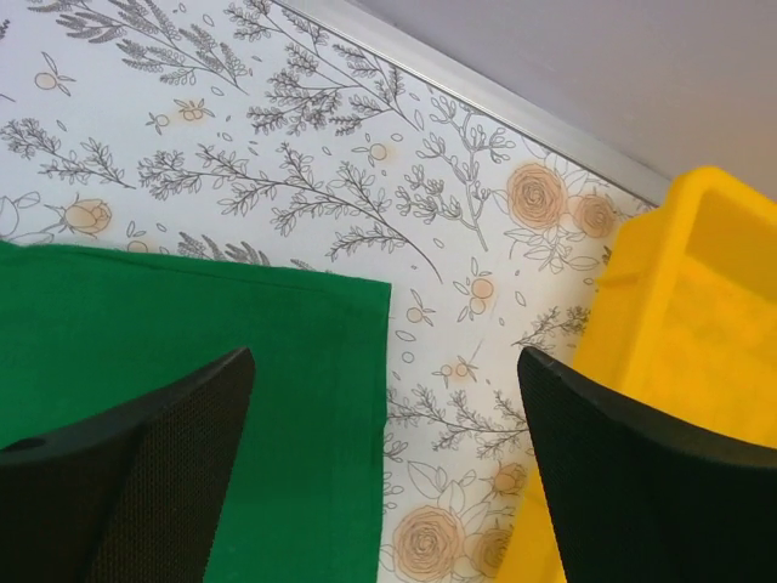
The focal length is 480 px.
Question: If the camera turned toward the cloth @ column 103, row 327 and badly overshot, from which edge of the view would the cloth @ column 103, row 327 leave, right or left?
Answer: right

Question: Turning the picture 90 degrees anticlockwise into portrait, which half would hold the cloth @ column 103, row 327, the bottom or top?
Answer: bottom

